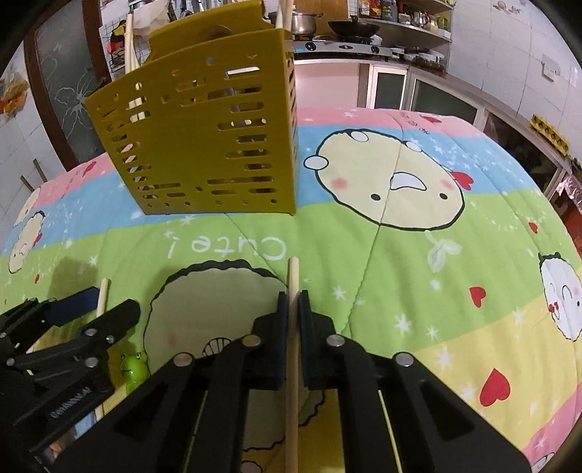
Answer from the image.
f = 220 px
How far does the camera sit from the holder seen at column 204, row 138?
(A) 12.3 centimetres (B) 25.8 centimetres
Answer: A
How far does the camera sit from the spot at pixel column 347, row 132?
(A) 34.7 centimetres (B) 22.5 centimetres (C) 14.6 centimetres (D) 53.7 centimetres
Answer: B
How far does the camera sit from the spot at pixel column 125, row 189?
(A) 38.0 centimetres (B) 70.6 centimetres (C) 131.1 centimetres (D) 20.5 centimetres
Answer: D
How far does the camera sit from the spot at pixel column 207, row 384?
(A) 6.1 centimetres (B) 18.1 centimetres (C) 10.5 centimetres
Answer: A
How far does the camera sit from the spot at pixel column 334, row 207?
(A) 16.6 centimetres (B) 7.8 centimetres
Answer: A
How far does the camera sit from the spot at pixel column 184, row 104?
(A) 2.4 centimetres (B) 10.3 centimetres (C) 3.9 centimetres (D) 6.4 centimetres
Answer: B
